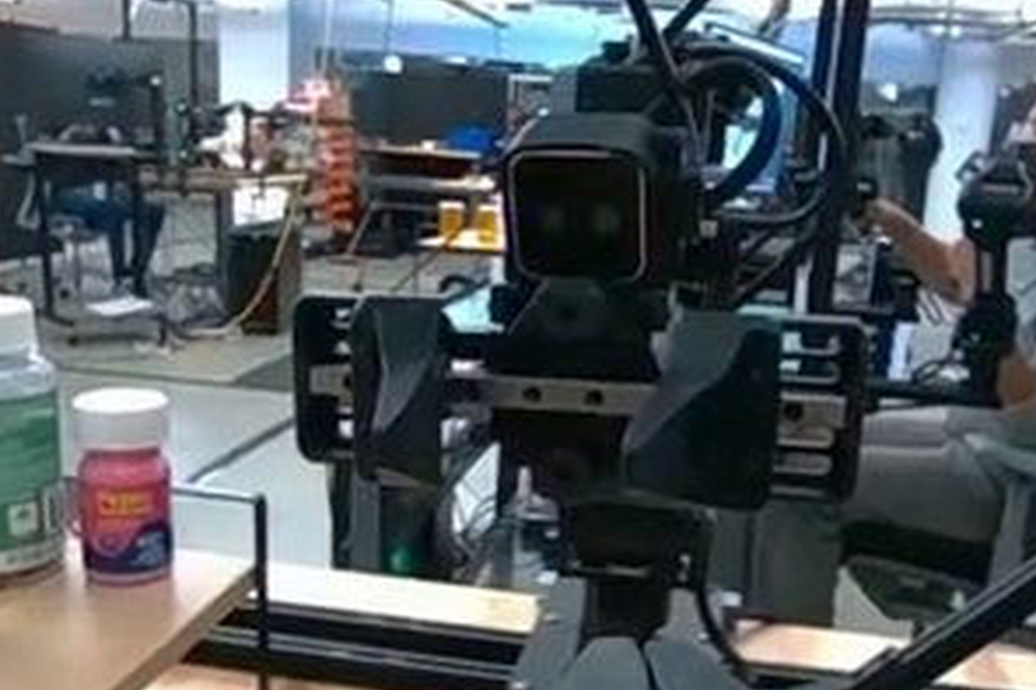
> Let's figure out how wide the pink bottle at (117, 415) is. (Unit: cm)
3.6 cm
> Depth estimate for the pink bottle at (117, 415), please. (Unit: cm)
47.3 cm
